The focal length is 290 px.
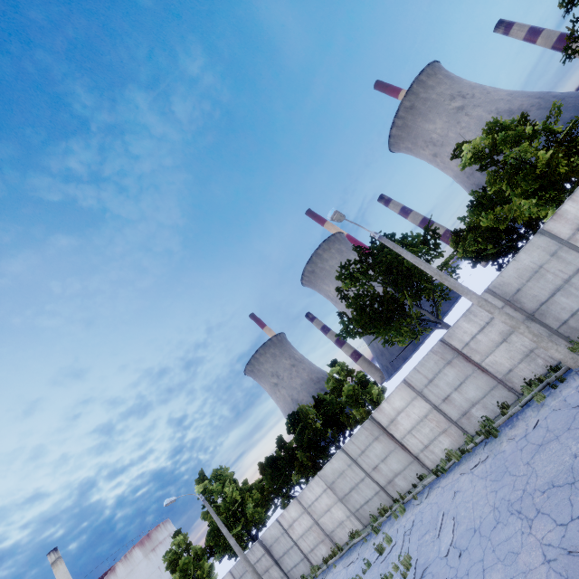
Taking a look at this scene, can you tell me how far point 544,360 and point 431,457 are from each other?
6.93 meters

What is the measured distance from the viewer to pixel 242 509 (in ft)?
84.5

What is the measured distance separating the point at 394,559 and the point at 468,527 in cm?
422

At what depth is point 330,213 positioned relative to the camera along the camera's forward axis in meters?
12.0

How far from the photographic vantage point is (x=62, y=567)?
4731cm

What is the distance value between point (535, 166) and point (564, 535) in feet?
42.5

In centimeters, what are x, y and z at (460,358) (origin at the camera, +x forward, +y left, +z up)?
(1327, -782, -317)

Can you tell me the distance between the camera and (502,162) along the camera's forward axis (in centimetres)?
1333

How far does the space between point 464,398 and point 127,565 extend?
69.1 m

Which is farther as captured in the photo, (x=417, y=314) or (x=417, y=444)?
(x=417, y=314)

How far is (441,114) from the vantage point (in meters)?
76.5

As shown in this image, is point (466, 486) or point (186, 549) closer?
point (466, 486)

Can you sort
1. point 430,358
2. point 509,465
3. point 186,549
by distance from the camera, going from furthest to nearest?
point 186,549 → point 430,358 → point 509,465

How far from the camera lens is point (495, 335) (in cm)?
1244

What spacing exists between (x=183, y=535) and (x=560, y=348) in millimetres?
40857

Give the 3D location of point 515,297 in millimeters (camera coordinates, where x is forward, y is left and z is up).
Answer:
(11961, -9326, -318)

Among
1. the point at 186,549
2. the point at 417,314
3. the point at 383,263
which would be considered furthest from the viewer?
the point at 186,549

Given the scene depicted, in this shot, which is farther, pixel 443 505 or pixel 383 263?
pixel 383 263

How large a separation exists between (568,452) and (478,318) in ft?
19.1

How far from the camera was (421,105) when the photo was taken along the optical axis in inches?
3088

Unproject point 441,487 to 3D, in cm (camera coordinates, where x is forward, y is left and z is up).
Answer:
(1248, -657, -852)

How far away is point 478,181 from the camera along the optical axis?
7600 centimetres

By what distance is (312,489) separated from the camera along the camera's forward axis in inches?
728
